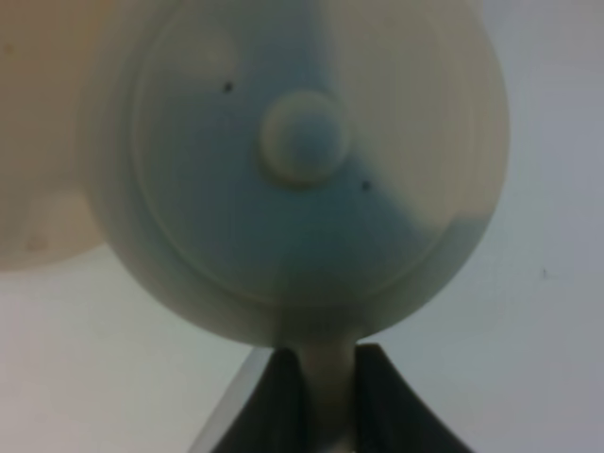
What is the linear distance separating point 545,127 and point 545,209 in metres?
0.054

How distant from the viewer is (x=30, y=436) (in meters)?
0.312

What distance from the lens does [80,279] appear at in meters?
0.254

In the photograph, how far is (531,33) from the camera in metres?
0.285

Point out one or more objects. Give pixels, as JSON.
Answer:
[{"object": "brown teapot", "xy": [302, 189]}]

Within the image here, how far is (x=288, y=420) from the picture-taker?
8.8 cm

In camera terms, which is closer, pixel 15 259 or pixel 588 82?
pixel 15 259

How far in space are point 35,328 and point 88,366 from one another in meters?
0.050

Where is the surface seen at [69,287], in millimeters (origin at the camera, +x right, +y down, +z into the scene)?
(-103, 26, 253)

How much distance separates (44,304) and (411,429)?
213 millimetres

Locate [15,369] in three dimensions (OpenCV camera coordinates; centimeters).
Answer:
(-13.5, 6.6, 27.1)

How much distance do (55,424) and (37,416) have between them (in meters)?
0.017

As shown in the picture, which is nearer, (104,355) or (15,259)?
(15,259)

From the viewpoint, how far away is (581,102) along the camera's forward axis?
0.996 feet

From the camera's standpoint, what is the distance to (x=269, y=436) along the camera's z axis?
84 millimetres

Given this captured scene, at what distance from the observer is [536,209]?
1.112ft

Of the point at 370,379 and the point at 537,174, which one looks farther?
the point at 537,174

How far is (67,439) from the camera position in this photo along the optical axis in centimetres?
33.2
